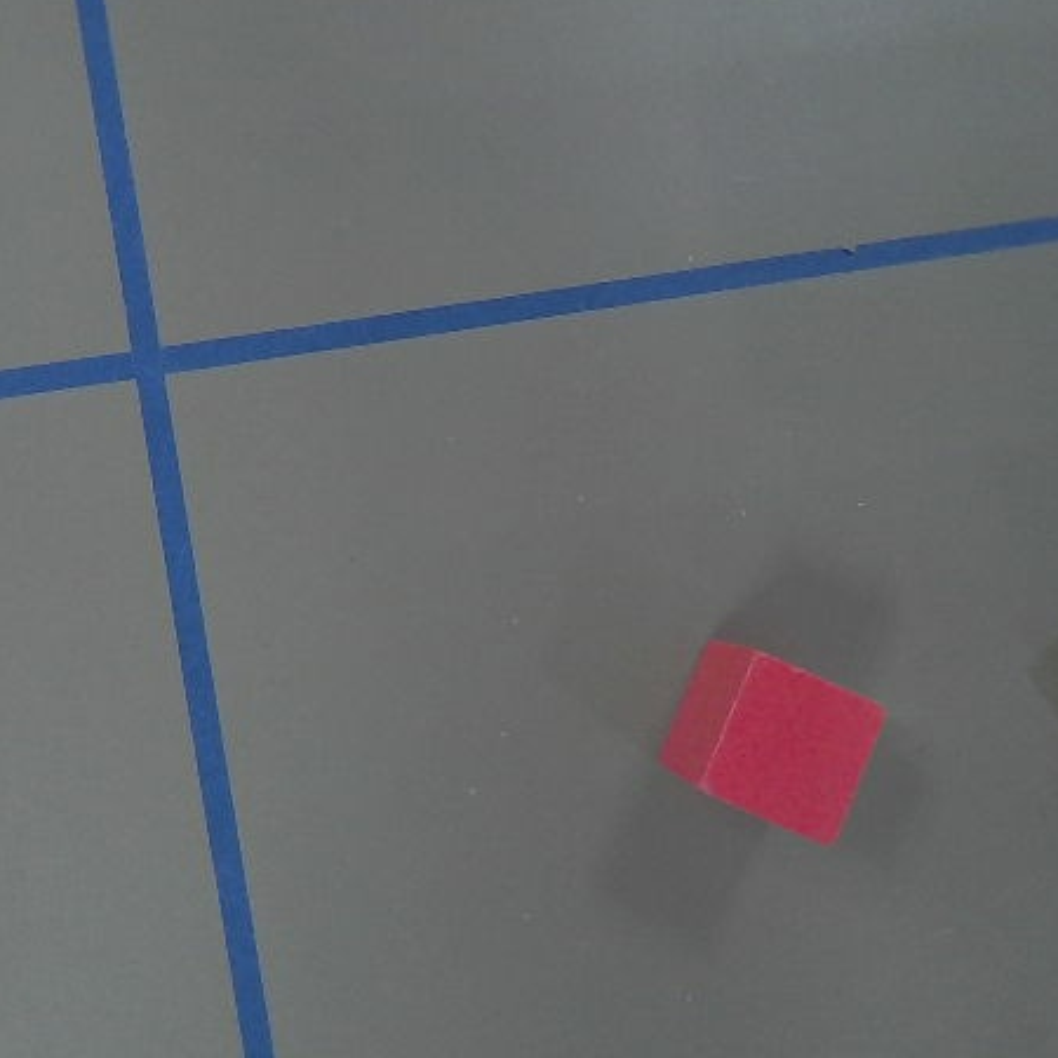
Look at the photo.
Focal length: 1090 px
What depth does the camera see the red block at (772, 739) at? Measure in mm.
357
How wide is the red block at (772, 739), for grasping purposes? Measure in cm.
6.4
